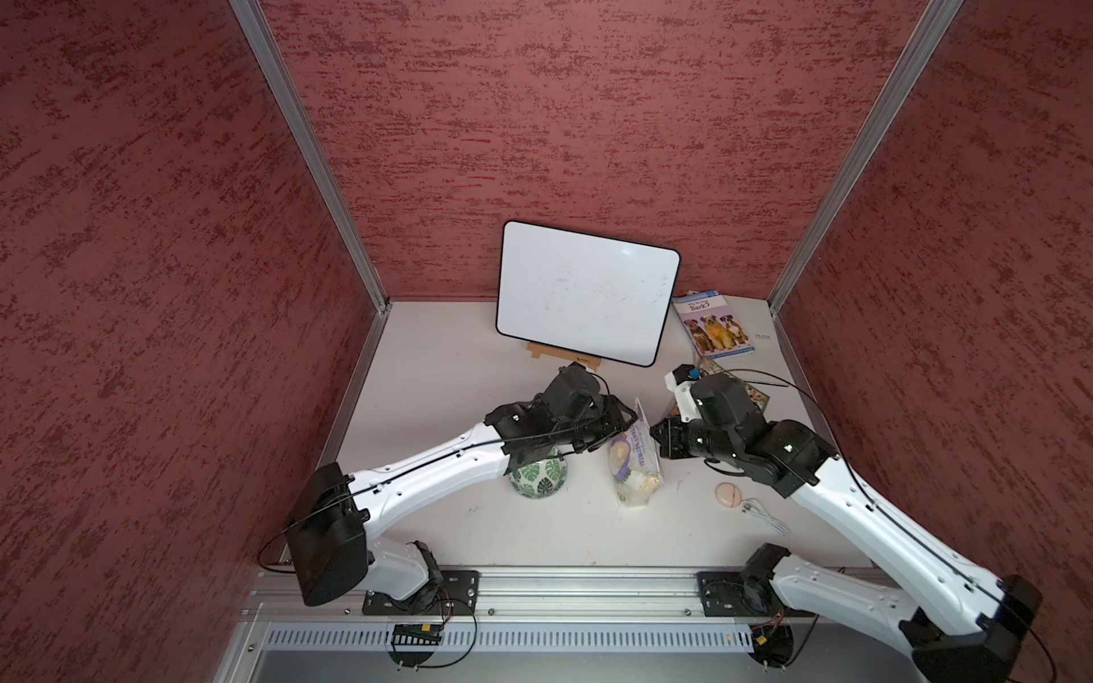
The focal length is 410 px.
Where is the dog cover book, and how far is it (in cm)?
(715, 332), 113.1 cm
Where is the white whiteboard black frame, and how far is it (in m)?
(603, 300), 0.975 m
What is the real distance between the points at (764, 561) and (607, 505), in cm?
30.2
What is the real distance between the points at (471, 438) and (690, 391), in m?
0.30
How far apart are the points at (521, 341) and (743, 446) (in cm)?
65.9
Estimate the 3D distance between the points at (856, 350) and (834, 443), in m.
0.24
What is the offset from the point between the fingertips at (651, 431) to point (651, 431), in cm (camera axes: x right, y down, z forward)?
-0.2, -0.1, -0.7
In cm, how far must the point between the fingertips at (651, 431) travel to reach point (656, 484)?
11.6
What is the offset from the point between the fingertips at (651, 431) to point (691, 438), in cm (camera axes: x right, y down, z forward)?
3.4, -1.5, -11.9
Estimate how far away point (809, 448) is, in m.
0.49
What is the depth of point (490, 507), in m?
0.85
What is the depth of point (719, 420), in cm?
55.4
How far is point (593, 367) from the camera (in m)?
1.07
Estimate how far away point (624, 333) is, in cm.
97.9
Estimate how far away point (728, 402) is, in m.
0.53
